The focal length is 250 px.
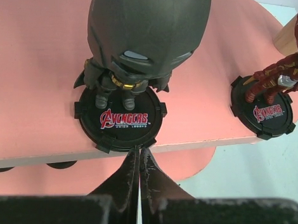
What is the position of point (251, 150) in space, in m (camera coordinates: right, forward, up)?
(0.178, 0.428, -0.067)

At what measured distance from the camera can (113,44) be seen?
0.298ft

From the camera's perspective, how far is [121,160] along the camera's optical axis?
0.32 metres

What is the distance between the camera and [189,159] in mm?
349

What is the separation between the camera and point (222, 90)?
0.652 ft

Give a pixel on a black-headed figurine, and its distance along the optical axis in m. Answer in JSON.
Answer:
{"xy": [141, 27], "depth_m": 0.084}

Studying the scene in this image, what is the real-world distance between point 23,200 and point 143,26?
67 mm

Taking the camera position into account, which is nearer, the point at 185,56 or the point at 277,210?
the point at 277,210

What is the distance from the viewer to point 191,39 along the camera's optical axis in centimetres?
9.2

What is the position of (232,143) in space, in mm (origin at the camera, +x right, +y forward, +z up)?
(65, 193, -25)

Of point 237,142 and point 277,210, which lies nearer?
point 277,210

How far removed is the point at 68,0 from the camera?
193mm

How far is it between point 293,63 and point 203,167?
221mm

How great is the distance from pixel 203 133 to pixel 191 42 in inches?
3.65

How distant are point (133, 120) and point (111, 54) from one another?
0.07 meters

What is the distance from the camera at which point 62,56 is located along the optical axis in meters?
0.17

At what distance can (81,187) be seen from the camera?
0.29 m

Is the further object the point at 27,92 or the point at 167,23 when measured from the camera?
the point at 27,92
